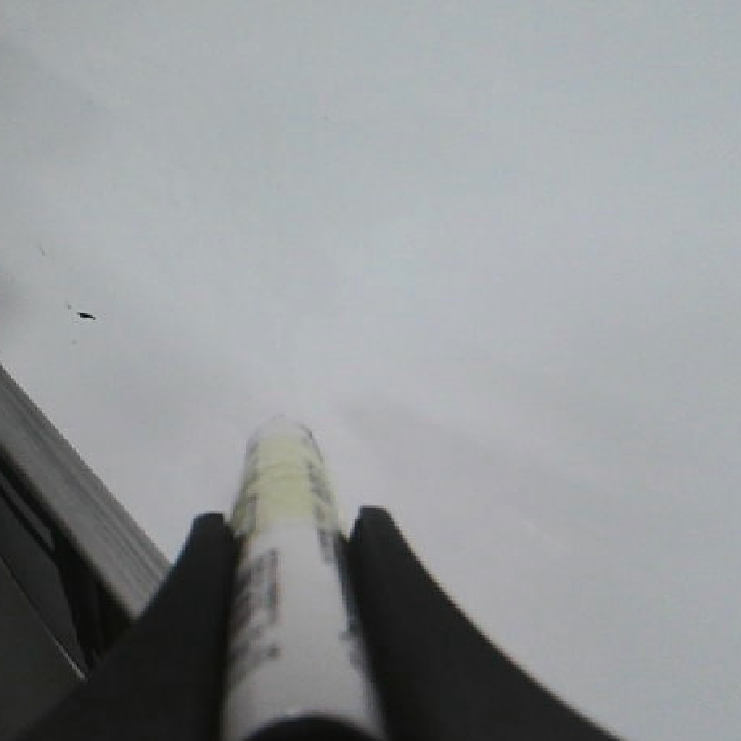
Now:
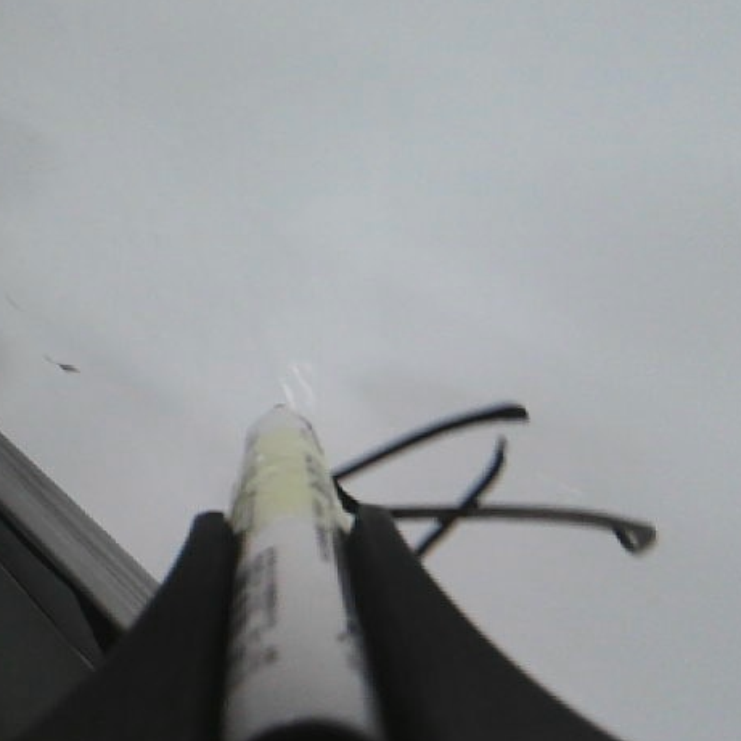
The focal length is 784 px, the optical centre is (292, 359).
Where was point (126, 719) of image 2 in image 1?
on the gripper
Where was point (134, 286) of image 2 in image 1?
[165, 241]
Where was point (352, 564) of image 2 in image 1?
on the gripper
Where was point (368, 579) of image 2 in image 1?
on the gripper
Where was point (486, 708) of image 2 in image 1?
on the gripper
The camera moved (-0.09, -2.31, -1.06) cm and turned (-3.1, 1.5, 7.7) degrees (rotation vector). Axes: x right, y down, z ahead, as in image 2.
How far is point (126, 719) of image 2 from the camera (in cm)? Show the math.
Match in image 1: it moves with the camera, so can't triangulate
Depth ≈ 6.5 cm
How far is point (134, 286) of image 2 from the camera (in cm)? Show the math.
Match in image 1: (165, 241)
Lens distortion: small
With the camera's turn undone = (165, 241) rotated by (3.1, -1.5, -7.7) degrees = (125, 216)
Shift in y = 216 − 286 = -70 px
Pixels from centre = 216 − 359 = -143 px
Depth = (focal length × move down − pixels from centre × move ahead) ÷ shift = (784 × (-2.31) − (-143) × (-1.06)) ÷ (-70) = (-1811.04 − 151.58) ÷ (-70) = -1962.62 ÷ (-70) = 28.0 cm
